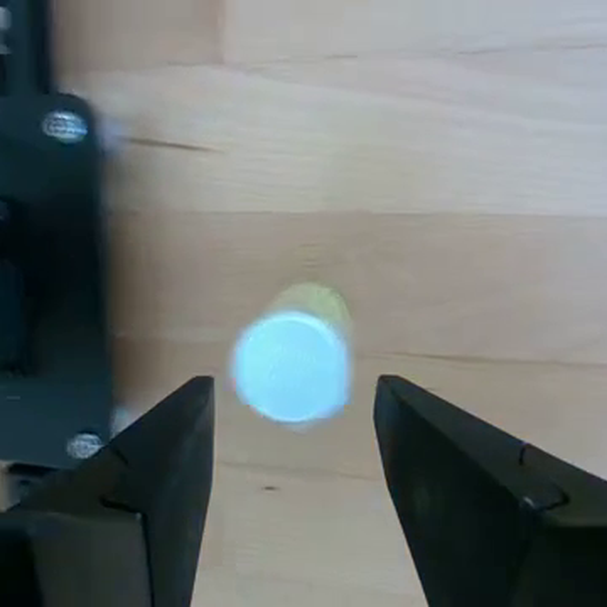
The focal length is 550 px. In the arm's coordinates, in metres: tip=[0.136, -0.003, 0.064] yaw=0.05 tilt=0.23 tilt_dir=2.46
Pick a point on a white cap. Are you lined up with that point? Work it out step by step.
White cap: at (290, 353)
Where the gripper would land: (298, 372)
Gap right in the image ≈ -0.002 m
Gap up in the image ≈ 0.004 m
Image right, in the arm's axes = (cos(yaw), sin(yaw)) = (cos(0.05), sin(0.05)) = (0.999, 0.050)
Image up, in the arm's axes = (-sin(yaw), cos(yaw)) = (-0.050, 0.999)
Move = gap right * image right + gap up * image up = -0.002 * (0.999, 0.050) + 0.004 * (-0.050, 0.999) = (-0.002, 0.004) m
Goal = tip + move = (0.136, -0.003) + (-0.002, 0.004) = (0.134, 0.001) m
Distance to move = sqrt((-0.002)^2 + 0.004^2) = 0.004 m
Lined up (within 0.02 m)? 0.004 < 0.02, so yes
